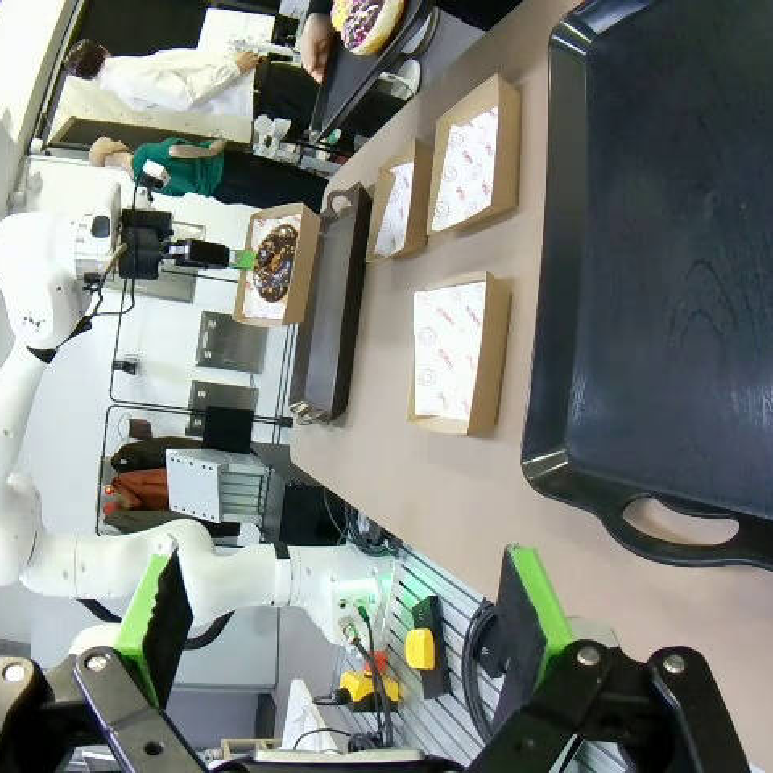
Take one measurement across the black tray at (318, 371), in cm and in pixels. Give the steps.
Physical span ≈ 41.7 cm
Opposite edges: (315, 421), (345, 191)
Span in the image = √((345 - 315)² + (421 - 191)²) = 232 px
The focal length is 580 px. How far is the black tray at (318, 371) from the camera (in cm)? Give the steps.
Depth = focal length · physical span / span in the image = 580 · 41.7 / 232 = 104.2 cm
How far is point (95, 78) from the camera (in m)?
2.119
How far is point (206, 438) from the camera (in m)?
2.515
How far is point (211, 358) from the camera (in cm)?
446.0
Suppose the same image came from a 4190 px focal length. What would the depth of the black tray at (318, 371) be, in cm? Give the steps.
Depth = focal length · physical span / span in the image = 4190 · 41.7 / 232 = 753.1 cm
